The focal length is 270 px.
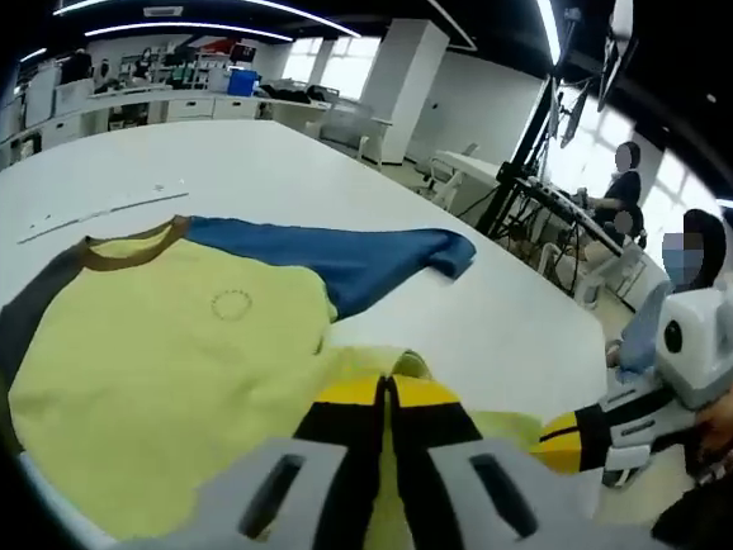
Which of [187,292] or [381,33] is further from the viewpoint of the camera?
[381,33]

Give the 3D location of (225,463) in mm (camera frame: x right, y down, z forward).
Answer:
(-75, 99, 99)

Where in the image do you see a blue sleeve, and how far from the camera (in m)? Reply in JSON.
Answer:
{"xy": [346, 255], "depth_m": 0.284}

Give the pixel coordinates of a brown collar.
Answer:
(124, 247)

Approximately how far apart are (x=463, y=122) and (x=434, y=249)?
4824 millimetres

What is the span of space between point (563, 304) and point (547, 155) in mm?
315

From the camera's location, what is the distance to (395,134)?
389.2 centimetres

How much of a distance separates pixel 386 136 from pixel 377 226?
158.16 inches

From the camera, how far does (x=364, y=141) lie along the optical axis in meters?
2.335

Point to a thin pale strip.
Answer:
[99,212]

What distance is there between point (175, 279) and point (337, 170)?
1.429 feet

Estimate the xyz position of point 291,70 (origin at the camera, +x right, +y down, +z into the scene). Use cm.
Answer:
(-201.7, -510.4, 508.9)

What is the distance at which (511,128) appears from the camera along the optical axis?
3512 millimetres

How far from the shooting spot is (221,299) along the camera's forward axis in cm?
18.4

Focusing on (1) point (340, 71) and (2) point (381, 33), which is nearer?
(2) point (381, 33)

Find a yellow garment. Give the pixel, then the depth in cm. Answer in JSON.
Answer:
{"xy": [169, 359], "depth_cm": 13.0}

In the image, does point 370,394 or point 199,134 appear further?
point 199,134

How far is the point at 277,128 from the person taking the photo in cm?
74.0

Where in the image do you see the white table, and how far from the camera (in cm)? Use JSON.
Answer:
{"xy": [511, 327], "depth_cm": 27.6}

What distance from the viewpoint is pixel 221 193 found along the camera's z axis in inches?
12.66

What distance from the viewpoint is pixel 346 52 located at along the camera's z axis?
4228 millimetres

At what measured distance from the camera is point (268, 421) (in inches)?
5.01
